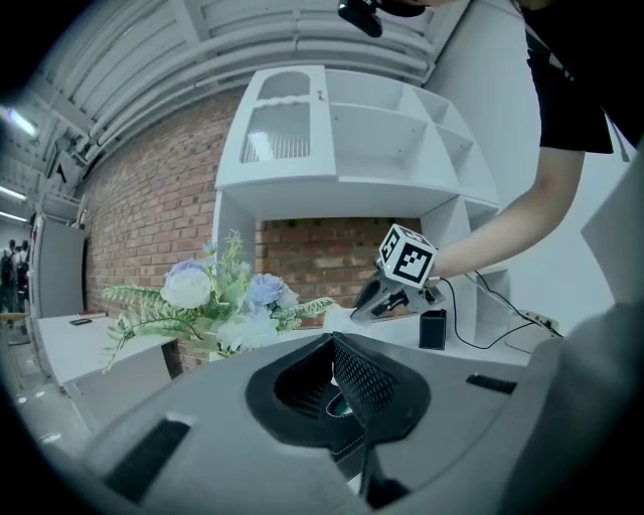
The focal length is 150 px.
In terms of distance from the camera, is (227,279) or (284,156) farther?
(284,156)

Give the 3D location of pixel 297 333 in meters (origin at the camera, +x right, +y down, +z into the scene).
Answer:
(-0.101, 0.275, 0.514)

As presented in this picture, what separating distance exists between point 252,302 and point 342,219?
1.808 ft

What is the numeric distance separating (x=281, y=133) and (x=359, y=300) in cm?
46.2

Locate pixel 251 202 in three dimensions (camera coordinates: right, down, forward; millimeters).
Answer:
(-217, -162, 404)

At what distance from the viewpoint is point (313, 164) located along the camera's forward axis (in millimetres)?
316

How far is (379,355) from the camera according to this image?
7.2cm

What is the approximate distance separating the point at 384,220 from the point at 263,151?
54.3 centimetres

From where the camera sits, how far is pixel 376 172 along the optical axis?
60.1 centimetres

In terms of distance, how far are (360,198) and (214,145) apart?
89.9 centimetres

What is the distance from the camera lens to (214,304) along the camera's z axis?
0.115 metres

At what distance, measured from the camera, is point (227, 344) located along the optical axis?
0.389ft

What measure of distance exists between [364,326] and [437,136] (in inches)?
26.28

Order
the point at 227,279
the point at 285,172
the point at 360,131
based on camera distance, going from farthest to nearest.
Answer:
the point at 360,131, the point at 285,172, the point at 227,279

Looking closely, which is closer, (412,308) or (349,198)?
(412,308)

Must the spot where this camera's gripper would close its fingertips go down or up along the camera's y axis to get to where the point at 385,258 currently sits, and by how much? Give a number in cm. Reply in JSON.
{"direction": "up", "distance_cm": 5.3}

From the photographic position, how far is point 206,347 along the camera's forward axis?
120mm

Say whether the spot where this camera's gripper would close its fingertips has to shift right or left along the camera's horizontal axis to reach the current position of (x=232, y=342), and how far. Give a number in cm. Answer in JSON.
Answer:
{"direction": "left", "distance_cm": 9.5}

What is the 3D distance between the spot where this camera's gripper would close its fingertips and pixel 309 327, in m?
0.537

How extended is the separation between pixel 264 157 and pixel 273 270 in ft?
1.359

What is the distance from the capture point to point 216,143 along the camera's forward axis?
640 mm

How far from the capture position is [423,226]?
0.570 metres

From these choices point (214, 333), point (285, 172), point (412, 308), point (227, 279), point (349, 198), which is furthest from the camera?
point (349, 198)

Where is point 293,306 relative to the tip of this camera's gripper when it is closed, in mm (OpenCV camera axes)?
(-49, 8, 76)

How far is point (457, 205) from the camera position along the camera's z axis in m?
0.381

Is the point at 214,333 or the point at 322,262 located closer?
the point at 214,333

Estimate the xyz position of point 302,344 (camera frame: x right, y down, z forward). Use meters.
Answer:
(-0.015, 0.056, 0.090)
